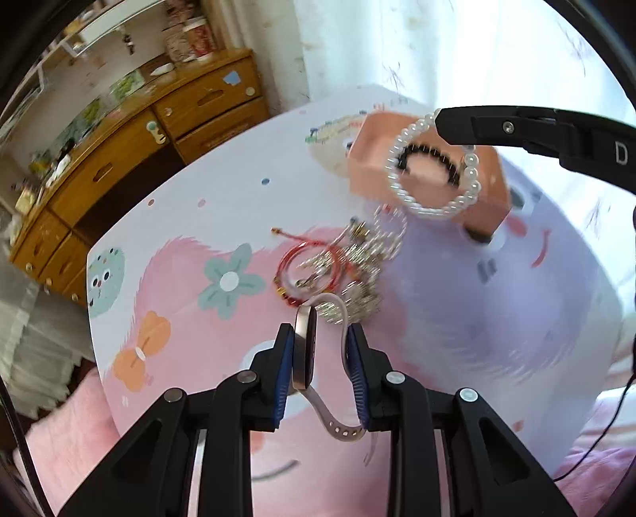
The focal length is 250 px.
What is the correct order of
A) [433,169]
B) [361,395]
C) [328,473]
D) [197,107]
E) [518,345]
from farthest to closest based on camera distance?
[197,107] → [433,169] → [518,345] → [328,473] → [361,395]

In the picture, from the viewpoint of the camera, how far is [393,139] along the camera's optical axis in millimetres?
299

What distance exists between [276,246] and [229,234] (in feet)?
0.20

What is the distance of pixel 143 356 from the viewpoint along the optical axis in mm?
208

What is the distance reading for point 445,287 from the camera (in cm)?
20.6

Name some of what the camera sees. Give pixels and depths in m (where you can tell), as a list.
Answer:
- pastel cartoon cloth [207, 223]: 0.273 m
- pale pink-strapped watch [305, 352]: 0.106 m
- pink box [489, 207]: 0.191 m
- red cord bracelet [308, 269]

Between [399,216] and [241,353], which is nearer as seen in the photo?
[241,353]

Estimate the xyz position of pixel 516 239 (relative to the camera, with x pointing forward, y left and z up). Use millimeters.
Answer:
(216, -234, 36)

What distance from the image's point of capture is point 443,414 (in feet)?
0.20

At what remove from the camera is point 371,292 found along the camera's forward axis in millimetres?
206

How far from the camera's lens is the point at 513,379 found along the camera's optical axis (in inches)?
6.18

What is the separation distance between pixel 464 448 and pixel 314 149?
34.4cm

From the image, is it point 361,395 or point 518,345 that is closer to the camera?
point 361,395

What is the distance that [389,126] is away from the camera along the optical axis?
282mm

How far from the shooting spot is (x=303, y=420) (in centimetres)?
17.3

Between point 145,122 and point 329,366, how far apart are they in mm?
789

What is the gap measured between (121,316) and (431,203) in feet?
1.27

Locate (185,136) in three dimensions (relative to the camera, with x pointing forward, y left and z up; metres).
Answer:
(0.617, 0.423, 0.429)
